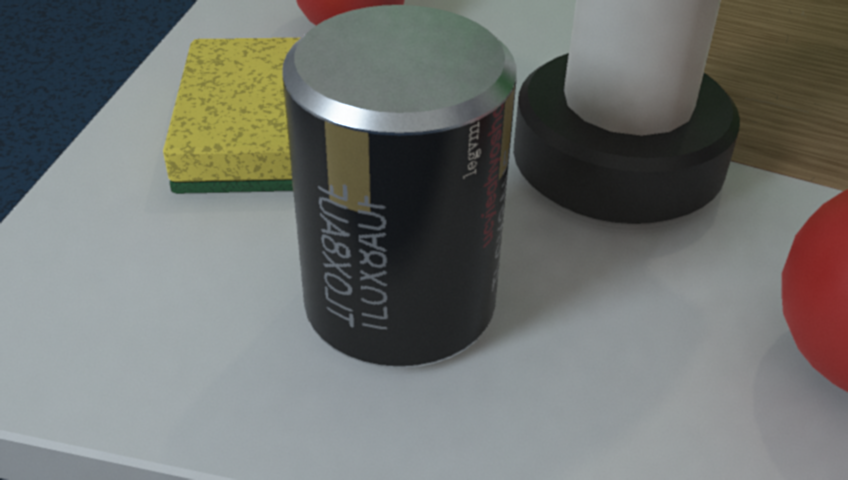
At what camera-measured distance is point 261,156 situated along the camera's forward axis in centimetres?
40.6

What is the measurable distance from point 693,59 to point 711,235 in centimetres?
7.6

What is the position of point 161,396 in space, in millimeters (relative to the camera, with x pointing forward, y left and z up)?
(332, 92, -55)

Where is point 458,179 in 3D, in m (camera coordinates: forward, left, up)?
(0.289, -0.011, 0.018)

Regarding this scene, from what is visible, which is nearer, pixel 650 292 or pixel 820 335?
pixel 820 335

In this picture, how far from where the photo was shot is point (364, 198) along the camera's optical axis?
289 millimetres

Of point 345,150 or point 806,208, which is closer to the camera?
point 345,150

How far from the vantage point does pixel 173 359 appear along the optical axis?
34.5cm

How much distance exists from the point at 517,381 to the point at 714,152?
0.133 meters

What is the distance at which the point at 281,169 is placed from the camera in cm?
41.1

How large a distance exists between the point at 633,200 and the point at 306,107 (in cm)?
16.8

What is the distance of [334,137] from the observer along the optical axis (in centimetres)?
27.8

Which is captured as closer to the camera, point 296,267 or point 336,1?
point 296,267

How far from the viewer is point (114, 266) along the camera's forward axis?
38.2 centimetres

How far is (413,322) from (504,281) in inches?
2.65

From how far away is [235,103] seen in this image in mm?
430

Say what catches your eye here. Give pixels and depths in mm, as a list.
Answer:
- sponge (230, 119): 420 mm

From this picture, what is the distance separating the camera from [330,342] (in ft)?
1.127
